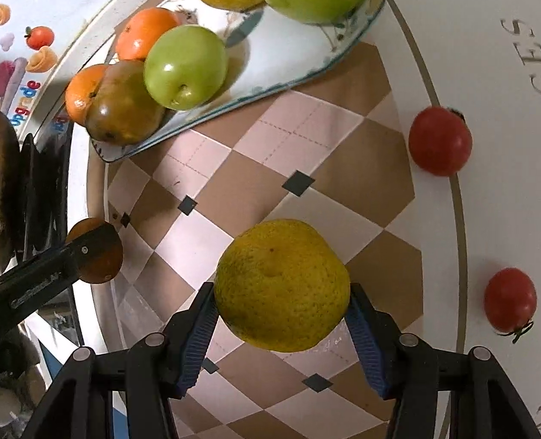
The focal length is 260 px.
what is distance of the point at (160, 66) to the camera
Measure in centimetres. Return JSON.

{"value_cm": 12.4}

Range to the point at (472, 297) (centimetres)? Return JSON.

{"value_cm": 10.2}

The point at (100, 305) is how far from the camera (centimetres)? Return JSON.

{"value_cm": 24.7}

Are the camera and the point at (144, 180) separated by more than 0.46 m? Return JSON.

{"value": false}

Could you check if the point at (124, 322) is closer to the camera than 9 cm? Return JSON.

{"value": false}

